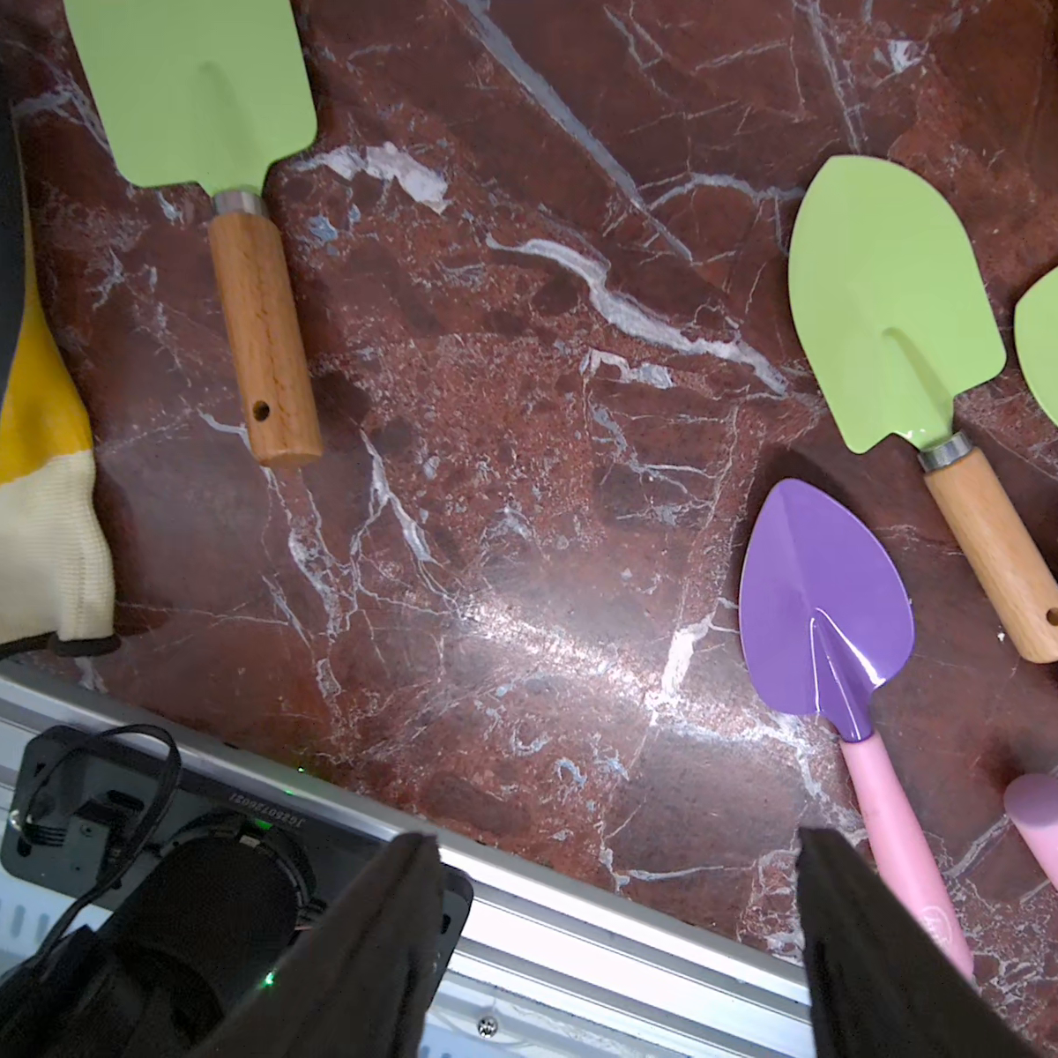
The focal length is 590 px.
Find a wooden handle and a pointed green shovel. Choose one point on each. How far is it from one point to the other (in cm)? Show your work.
Wooden handle: at (1009, 567), depth ≈ 22.2 cm
Pointed green shovel: at (897, 332), depth ≈ 22.9 cm
Offset across the image ≈ 9.3 cm
Depth offset = 22.9 - 22.2 = 0.7 cm
Total distance = √(offset across the image² + depth offset²) = √(9.3² + 0.7²) = 9.3 cm
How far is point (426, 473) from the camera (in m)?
0.239
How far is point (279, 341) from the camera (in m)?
0.202
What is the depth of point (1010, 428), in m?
0.240
